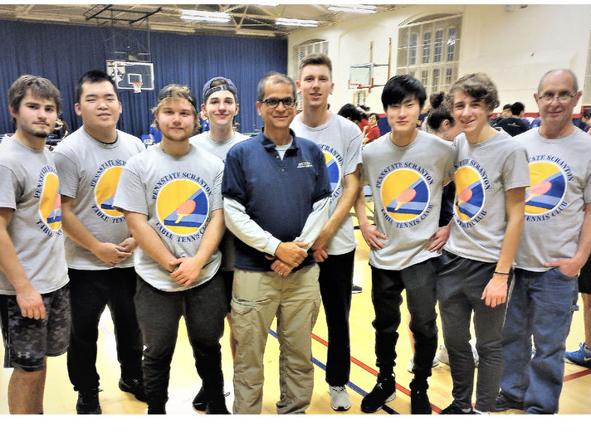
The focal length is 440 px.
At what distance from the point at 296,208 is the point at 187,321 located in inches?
31.9

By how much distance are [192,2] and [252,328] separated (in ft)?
5.55

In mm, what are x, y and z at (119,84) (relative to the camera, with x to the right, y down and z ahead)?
(-5657, -4406, 14203)

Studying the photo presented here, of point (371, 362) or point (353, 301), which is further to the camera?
point (353, 301)

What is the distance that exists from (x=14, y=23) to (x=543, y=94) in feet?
53.0

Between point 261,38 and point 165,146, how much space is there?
1651 centimetres

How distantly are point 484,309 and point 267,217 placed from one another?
1.22 metres

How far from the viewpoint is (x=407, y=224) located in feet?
7.93

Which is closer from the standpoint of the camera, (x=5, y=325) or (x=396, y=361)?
(x=5, y=325)

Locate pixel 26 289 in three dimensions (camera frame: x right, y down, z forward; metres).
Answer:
(-1.25, 0.31, 2.06)

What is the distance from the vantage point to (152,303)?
2.18 meters

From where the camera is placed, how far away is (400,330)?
12.1 feet

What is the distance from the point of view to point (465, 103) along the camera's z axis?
7.19ft

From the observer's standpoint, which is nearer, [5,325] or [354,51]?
[5,325]

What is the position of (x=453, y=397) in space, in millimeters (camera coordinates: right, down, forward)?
(938, 1047, 2635)

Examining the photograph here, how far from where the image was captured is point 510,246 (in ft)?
7.18

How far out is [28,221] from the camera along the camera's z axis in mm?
2099

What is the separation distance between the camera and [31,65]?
14000mm

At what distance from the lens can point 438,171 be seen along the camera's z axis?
2.37 m

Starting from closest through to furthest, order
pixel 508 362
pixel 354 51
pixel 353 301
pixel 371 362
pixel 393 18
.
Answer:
pixel 508 362, pixel 371 362, pixel 353 301, pixel 393 18, pixel 354 51

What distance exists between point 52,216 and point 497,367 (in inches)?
94.4

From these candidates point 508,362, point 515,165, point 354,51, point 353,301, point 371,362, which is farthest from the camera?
point 354,51

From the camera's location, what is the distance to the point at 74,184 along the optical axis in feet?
7.60
